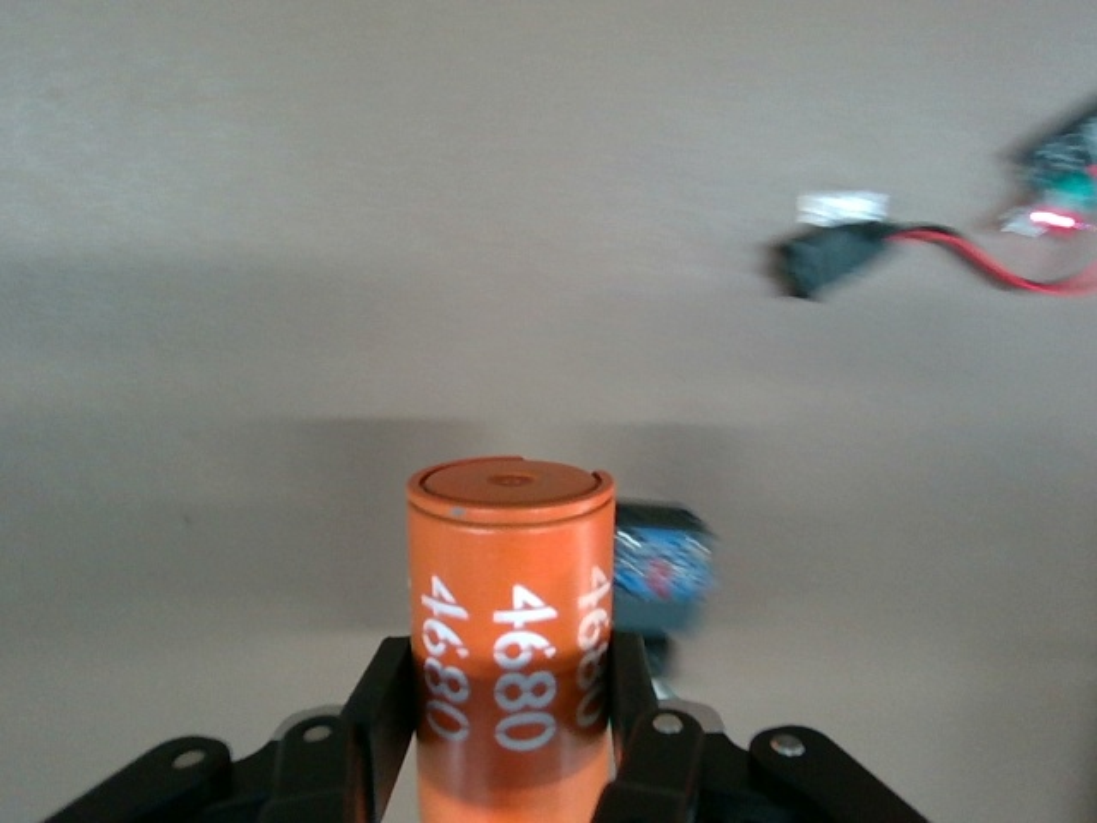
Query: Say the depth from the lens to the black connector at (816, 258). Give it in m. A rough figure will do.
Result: The camera is separated from the black connector at (816, 258) by 0.22 m.
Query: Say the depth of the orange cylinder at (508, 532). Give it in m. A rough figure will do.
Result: The camera is separated from the orange cylinder at (508, 532) by 0.13 m.
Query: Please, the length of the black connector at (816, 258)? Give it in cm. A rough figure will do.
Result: Physically, the black connector at (816, 258) is about 4 cm in length.
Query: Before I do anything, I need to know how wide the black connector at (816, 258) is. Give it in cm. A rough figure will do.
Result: A grasp on the black connector at (816, 258) requires a jaw opening of about 2 cm.
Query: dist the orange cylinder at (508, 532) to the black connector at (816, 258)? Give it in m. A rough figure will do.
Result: The Euclidean distance from the orange cylinder at (508, 532) to the black connector at (816, 258) measures 0.16 m.
